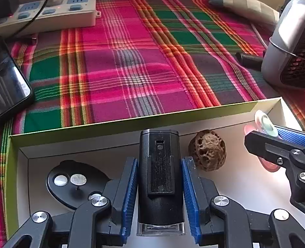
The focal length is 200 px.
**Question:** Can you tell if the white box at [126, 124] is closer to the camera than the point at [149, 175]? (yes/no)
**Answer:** No

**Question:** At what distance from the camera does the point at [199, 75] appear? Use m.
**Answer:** I'd say 0.225 m.

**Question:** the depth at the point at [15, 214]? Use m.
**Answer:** Approximately 0.093 m.

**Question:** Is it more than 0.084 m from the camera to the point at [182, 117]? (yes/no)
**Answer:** Yes

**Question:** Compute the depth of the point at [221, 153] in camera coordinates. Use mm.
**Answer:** 139 mm from the camera.

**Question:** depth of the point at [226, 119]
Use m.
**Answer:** Around 0.171 m.

